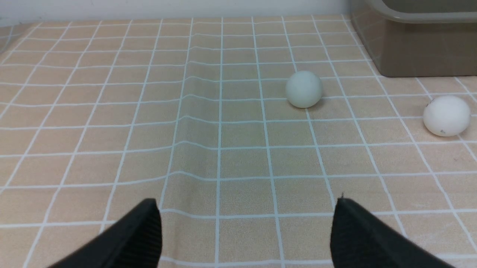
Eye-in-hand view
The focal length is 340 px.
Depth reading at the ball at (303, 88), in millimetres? 348
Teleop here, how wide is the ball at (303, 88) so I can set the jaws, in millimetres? 39
